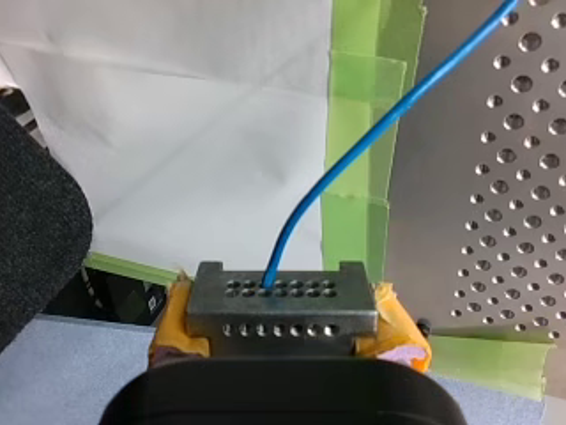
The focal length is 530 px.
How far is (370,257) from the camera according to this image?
14.22 inches

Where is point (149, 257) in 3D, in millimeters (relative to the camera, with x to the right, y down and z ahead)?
(-116, 39, 458)

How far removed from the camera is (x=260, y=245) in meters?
0.395

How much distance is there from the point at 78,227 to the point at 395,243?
271 millimetres

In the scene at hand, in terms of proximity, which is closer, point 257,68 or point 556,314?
point 257,68

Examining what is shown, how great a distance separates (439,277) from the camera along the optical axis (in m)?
0.349

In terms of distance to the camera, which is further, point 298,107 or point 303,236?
point 303,236

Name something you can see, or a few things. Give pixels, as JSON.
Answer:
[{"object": "blue cable", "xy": [354, 151]}]

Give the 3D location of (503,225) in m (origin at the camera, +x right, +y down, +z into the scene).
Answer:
(0.124, 0.008, 0.304)

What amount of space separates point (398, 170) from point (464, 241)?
61 mm

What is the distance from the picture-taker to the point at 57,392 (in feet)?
1.640

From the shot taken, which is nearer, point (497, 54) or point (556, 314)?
point (497, 54)

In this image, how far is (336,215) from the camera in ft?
1.136

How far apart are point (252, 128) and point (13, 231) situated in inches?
9.17

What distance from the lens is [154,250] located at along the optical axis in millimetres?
449

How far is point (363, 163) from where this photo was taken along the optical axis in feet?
1.025

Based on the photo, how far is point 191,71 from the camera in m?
0.322

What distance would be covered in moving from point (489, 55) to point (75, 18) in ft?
0.830
